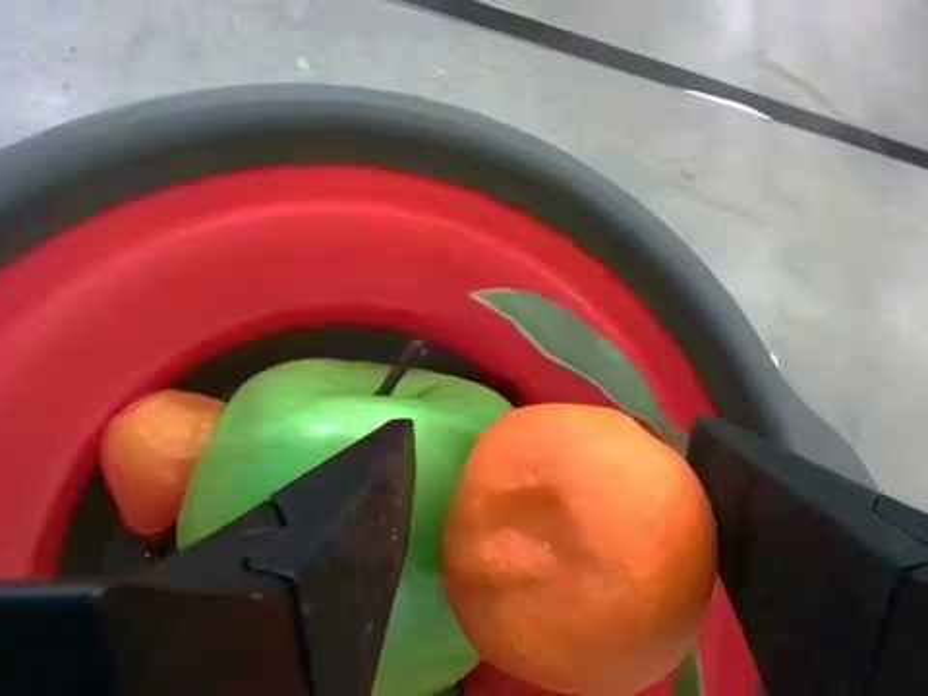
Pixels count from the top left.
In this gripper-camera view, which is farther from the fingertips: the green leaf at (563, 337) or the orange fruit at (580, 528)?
green leaf
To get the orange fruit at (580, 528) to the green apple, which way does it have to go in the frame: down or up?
up
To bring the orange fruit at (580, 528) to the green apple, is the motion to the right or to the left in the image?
left
